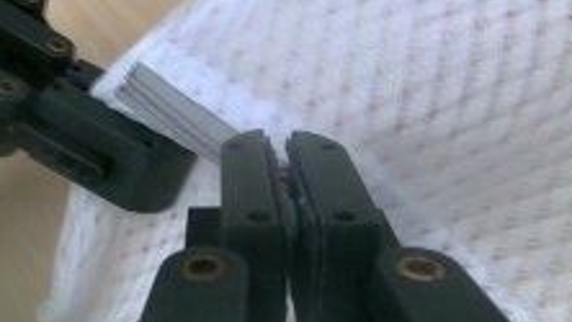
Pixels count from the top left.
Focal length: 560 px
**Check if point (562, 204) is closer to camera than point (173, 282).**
No

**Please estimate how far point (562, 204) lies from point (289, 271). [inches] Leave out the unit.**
3.7

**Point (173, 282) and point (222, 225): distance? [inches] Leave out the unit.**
0.4

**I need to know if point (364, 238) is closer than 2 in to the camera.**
No

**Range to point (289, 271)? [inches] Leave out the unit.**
3.3

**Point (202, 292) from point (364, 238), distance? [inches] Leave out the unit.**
0.9

